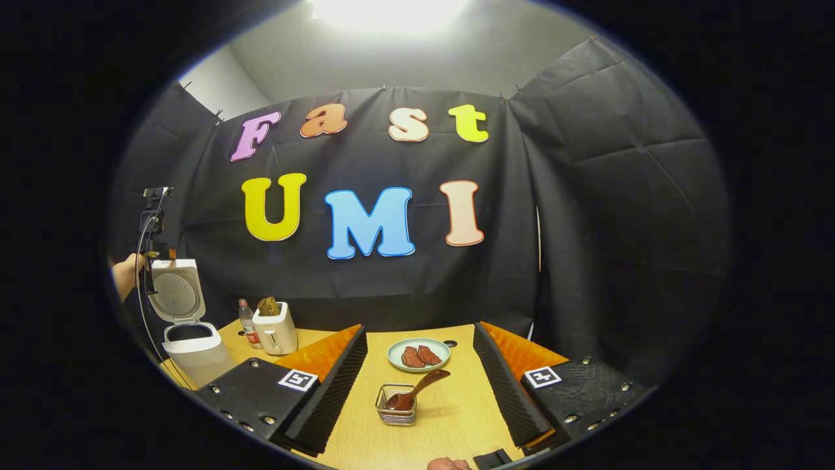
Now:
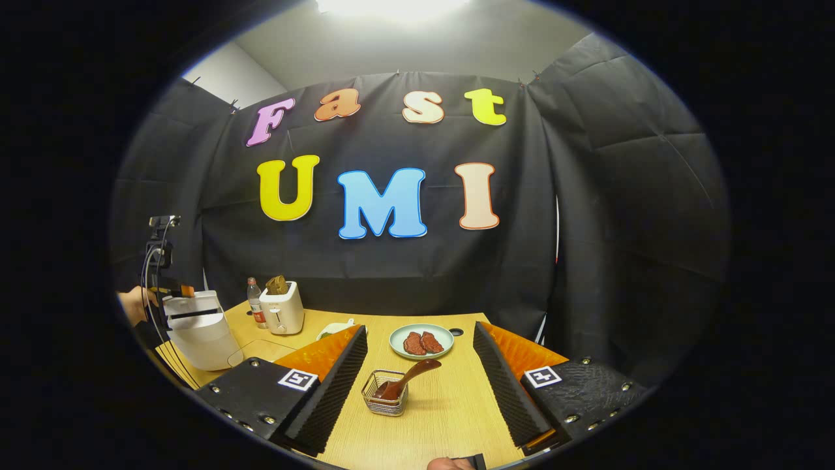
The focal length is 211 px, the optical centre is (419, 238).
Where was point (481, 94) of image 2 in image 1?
[465, 111]
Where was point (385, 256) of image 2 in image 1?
[375, 274]
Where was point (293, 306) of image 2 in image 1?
[287, 327]
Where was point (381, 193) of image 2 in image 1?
[368, 213]
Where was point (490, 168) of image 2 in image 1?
[474, 186]
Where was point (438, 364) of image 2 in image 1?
[447, 373]
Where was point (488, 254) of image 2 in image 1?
[474, 268]
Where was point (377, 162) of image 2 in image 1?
[364, 181]
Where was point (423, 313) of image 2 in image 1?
[416, 327]
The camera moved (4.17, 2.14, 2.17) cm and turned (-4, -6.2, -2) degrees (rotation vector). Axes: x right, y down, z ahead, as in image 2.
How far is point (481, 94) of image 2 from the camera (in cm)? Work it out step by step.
Same point in image 1: (465, 111)
Lens distortion: too large to triangulate
Depth ≈ 79.7 cm
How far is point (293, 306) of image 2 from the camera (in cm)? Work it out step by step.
Same point in image 1: (287, 327)
Lens distortion: too large to triangulate
Depth ≈ 60.9 cm
